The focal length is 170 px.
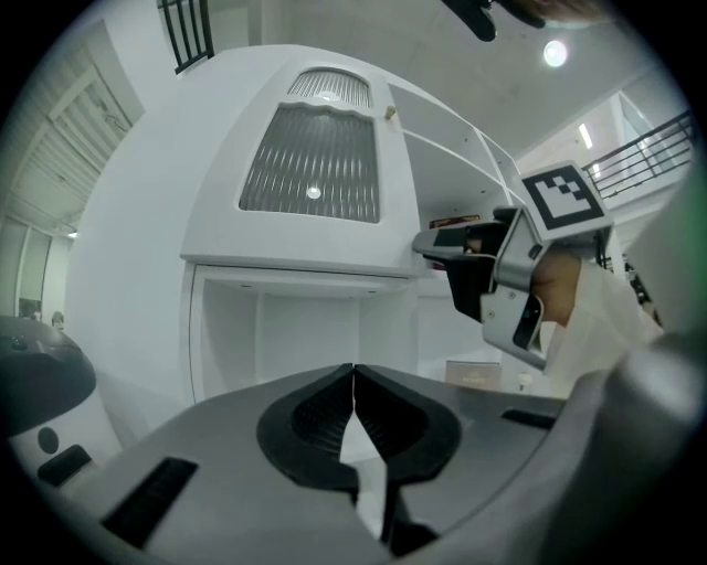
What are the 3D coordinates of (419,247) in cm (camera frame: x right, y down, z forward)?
(7.9, -4.1, 18.7)

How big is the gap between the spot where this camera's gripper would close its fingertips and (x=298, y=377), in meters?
0.046

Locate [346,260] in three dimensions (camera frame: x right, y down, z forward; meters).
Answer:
(-0.007, -0.024, 0.184)

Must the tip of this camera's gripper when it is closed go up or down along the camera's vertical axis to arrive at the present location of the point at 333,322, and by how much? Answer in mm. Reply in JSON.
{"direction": "down", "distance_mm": 52}

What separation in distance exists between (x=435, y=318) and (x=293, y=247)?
0.507m

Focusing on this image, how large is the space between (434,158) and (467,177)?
0.134 meters

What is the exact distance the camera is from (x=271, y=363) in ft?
1.204

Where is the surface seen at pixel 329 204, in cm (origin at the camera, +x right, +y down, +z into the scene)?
(-2.9, -9.9, 19.9)

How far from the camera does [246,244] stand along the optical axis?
15.8 cm

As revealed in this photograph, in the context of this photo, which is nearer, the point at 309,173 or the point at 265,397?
the point at 265,397

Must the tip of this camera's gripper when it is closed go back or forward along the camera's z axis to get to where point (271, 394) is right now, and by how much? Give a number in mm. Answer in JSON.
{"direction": "back", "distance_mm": 46}

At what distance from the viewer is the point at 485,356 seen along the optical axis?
569mm

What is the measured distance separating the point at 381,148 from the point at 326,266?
225 mm

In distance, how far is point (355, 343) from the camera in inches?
16.81

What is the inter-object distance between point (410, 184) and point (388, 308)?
0.676 feet

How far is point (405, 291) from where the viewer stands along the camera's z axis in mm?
228

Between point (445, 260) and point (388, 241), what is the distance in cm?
7.3

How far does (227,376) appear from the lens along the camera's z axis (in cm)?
19.3

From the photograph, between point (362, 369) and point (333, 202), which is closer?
point (362, 369)

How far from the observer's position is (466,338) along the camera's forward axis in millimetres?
546

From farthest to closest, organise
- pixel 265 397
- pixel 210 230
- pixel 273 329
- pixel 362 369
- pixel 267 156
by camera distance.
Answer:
pixel 273 329
pixel 267 156
pixel 210 230
pixel 362 369
pixel 265 397

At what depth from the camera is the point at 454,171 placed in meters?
0.371

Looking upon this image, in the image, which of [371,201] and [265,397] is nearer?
[265,397]

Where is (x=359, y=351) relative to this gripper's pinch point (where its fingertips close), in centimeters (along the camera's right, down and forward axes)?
(1.1, 12.9, 30.9)

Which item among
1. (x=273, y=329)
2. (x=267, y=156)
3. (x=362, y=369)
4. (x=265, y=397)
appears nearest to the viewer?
(x=265, y=397)

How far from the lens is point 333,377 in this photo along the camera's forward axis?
0.281 ft

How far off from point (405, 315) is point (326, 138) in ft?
0.990
